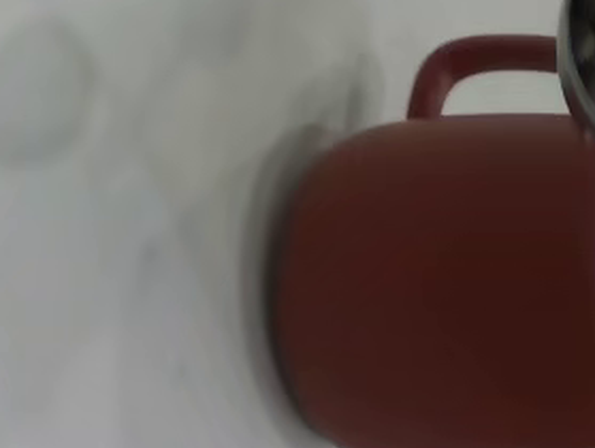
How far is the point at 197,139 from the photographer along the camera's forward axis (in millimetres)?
316

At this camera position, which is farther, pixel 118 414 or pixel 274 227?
pixel 274 227

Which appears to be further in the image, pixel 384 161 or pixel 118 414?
pixel 384 161

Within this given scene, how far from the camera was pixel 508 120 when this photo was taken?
0.332 meters

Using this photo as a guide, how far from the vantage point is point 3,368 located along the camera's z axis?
254mm

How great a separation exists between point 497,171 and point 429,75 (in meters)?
0.080

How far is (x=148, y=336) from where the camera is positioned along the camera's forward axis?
0.294 metres

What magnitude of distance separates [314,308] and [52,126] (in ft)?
0.286

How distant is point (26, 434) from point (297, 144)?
0.427 feet

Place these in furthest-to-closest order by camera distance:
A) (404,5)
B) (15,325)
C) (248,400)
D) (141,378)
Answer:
(404,5)
(248,400)
(141,378)
(15,325)

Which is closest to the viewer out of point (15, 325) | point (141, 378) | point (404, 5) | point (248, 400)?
point (15, 325)

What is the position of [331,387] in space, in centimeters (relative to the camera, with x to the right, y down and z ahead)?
(0.8, 4.0, 32.4)

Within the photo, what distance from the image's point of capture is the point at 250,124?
0.338 m

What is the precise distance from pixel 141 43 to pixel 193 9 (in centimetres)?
2.5

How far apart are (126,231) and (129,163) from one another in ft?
0.051

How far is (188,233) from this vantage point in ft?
1.019

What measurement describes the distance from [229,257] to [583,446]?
9.6 centimetres

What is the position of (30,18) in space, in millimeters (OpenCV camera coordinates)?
(-55, -42, 268)

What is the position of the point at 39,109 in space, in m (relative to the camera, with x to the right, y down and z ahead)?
(-0.053, -0.023, 0.268)

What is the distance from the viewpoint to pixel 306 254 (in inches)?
13.00

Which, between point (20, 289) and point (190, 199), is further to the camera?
point (190, 199)

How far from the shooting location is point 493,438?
31.2cm

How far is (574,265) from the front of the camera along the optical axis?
0.291 m
